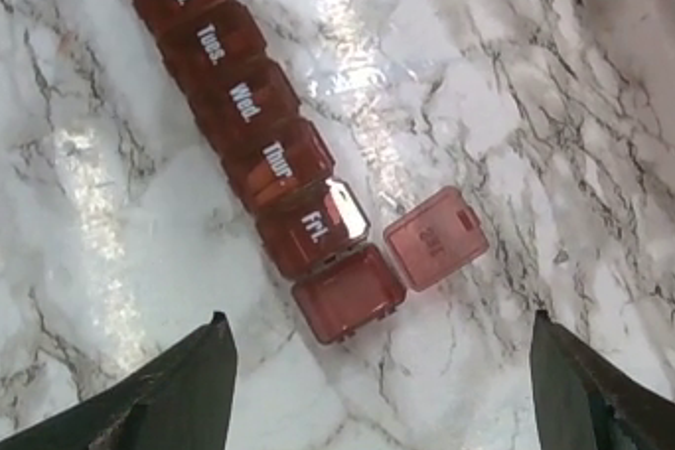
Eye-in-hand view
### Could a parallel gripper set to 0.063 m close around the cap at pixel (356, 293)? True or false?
True

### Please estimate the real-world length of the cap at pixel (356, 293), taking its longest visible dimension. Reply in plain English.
I'd guess 0.037 m.

